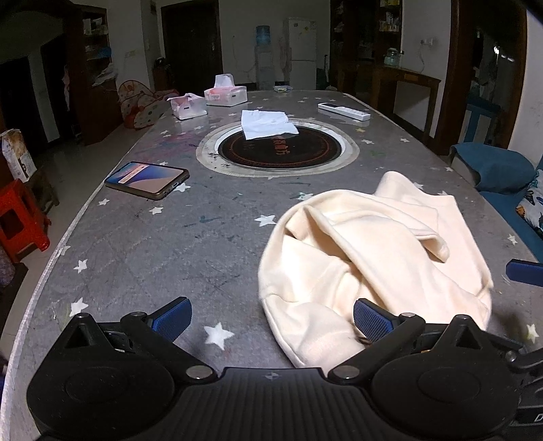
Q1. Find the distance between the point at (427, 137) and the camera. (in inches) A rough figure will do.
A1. 83 inches

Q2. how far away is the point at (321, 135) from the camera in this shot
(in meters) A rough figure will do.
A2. 0.51 meters

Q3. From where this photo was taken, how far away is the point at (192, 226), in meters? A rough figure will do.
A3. 0.29 meters

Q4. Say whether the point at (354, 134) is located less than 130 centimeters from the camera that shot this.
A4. yes

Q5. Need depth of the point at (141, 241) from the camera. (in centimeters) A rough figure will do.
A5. 27 centimeters

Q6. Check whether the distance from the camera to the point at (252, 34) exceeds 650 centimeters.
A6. no

